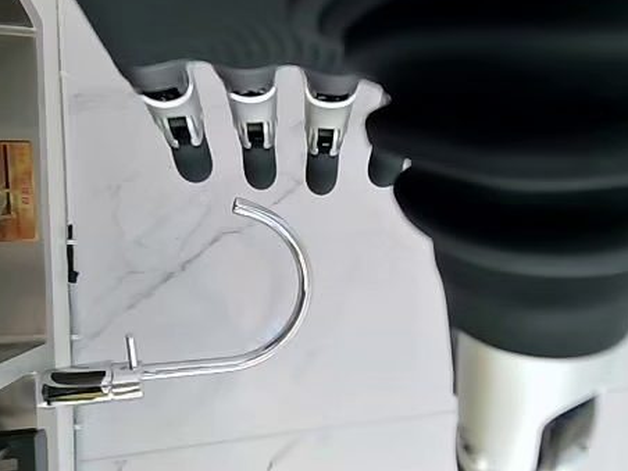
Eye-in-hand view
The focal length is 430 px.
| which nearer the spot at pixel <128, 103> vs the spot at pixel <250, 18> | the spot at pixel <250, 18> |
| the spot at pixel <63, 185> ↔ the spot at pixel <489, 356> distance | 65 cm |
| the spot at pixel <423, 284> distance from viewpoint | 73 cm |
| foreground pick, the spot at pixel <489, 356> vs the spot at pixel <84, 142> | the spot at pixel <489, 356> |
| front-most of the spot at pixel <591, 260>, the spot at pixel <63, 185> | the spot at pixel <591, 260> |
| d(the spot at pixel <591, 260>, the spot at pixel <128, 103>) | 68 cm |
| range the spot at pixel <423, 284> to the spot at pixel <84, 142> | 55 cm |
